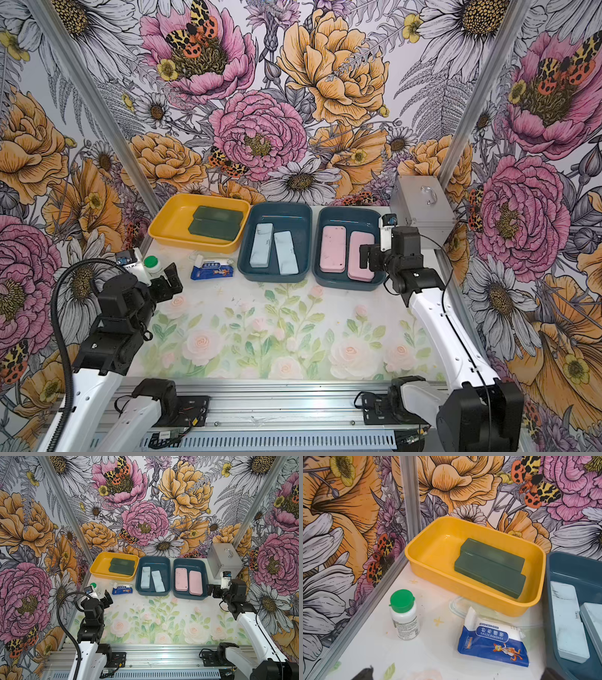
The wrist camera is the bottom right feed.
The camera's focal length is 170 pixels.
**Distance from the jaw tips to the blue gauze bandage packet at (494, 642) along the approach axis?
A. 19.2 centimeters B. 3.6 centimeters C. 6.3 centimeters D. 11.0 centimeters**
A

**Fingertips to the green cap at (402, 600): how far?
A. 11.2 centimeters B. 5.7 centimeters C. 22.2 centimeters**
C

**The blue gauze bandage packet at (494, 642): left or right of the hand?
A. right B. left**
A

